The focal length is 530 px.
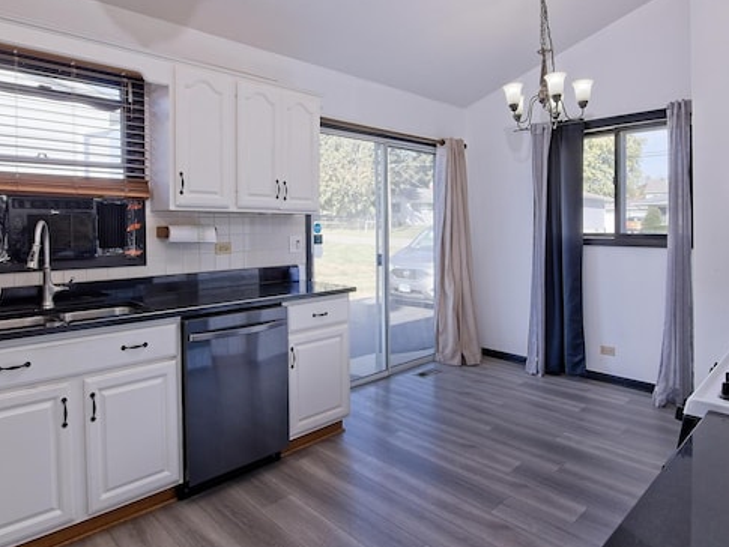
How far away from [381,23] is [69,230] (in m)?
2.30

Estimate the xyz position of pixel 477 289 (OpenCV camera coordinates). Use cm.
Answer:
(110, 16, 528)

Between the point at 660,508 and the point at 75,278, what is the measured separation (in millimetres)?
2650

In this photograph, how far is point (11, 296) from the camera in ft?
7.73

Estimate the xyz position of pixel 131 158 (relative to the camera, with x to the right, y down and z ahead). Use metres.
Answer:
(-1.27, -0.62, 2.79)

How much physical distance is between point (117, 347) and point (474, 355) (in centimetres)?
351

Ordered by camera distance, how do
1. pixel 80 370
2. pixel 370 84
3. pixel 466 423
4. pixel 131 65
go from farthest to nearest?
pixel 370 84 > pixel 466 423 > pixel 131 65 > pixel 80 370

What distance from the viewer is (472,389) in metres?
4.20

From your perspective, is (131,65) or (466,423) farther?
(466,423)

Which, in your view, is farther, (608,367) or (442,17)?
(608,367)

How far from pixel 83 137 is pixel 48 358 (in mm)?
1258

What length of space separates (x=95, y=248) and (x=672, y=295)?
12.4ft

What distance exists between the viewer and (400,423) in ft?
11.4

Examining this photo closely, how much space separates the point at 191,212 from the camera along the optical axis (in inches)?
118

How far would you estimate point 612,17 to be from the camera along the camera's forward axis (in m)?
4.16

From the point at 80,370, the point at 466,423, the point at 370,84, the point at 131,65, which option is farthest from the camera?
the point at 370,84

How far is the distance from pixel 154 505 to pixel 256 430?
59cm

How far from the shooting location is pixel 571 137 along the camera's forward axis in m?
4.42

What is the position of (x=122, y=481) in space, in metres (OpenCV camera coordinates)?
(-1.05, 0.90, 2.18)

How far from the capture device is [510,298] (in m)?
5.02

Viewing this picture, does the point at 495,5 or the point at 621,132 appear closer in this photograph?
the point at 495,5

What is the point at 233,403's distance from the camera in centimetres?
256

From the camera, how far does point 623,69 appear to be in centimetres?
422
